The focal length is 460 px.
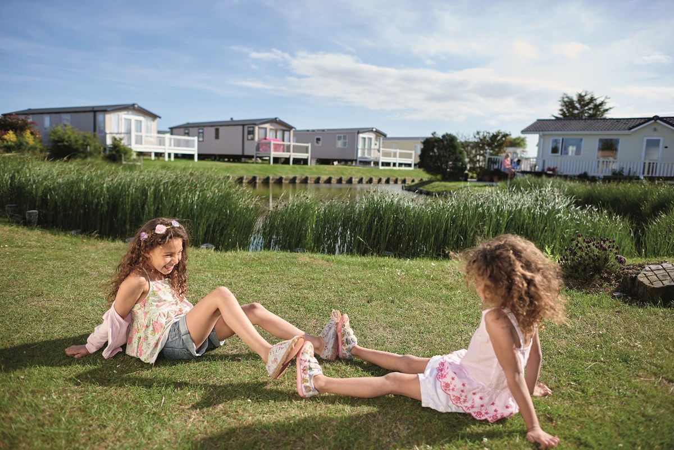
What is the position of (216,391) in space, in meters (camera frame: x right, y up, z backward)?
(-0.68, -0.94, -2.59)

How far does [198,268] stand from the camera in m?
5.42

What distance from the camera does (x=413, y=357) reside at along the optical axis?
2713 mm

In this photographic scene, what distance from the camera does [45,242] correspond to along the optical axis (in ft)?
21.4

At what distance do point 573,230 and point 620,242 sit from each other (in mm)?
696

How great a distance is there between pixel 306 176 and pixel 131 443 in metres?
26.0

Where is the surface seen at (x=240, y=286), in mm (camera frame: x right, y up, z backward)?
(-978, -628, -4648)

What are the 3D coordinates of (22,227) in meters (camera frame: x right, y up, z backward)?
(-5.08, -0.05, -7.40)

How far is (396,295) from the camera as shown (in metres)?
4.45

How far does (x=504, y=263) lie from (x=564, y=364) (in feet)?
4.36

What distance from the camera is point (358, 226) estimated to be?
741 cm

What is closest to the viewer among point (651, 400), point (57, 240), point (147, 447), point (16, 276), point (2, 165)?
point (147, 447)

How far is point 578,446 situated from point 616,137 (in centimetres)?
2587

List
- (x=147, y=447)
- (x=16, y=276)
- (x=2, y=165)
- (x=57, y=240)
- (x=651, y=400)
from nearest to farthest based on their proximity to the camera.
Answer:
(x=147, y=447) → (x=651, y=400) → (x=16, y=276) → (x=57, y=240) → (x=2, y=165)

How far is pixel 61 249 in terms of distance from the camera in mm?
6133

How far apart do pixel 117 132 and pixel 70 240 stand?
71.3ft

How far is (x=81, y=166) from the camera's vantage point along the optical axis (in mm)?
11602

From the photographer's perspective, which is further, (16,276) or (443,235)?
(443,235)

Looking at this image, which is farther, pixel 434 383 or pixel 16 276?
pixel 16 276

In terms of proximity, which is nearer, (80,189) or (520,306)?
(520,306)

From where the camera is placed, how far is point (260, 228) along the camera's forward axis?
25.1 feet

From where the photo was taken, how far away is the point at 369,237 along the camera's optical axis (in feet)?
24.1

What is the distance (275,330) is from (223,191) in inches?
218
